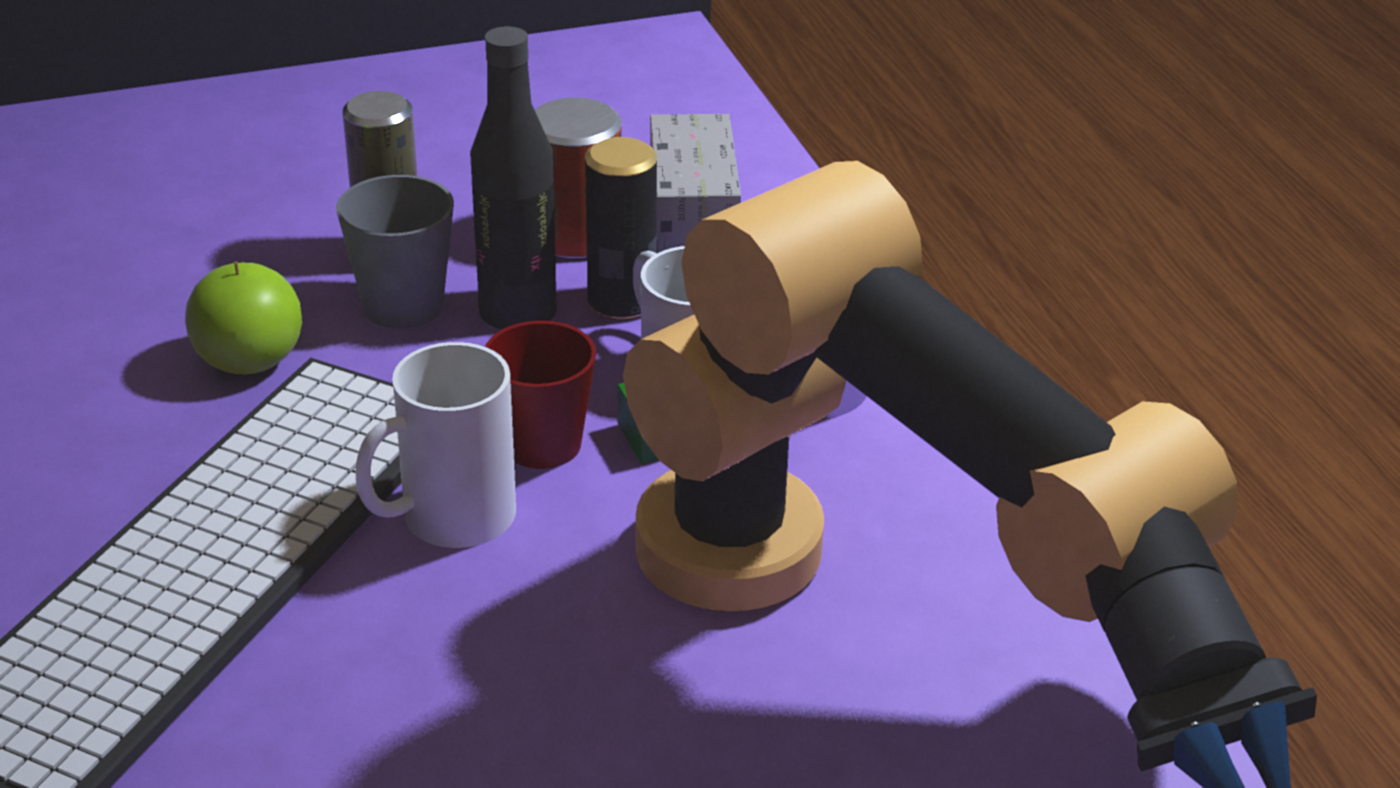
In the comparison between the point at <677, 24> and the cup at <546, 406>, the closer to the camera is the cup at <546, 406>.
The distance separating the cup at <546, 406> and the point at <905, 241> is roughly 1 ft.
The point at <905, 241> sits 4 ft from the camera.
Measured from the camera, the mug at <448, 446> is 4 ft away.
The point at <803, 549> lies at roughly 4 ft from the camera.
